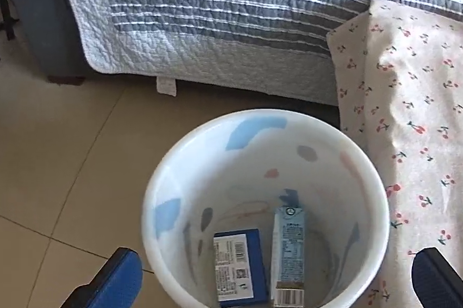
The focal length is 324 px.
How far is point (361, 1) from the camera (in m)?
0.408
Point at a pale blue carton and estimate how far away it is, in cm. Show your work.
Pixel: (289, 255)
Opposite edges: (272, 258), (304, 258)
Apparent span = 304 - 272 = 32 px
Actual span: about 3.4 cm
Distance = focal length * actual span / apparent span = 324 * 3.4 / 32 = 34.4 cm
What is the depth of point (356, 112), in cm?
37.0
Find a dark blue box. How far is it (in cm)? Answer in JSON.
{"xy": [236, 266], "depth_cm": 34.9}
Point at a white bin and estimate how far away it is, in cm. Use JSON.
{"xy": [163, 182], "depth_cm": 24.0}
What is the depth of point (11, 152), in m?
0.569
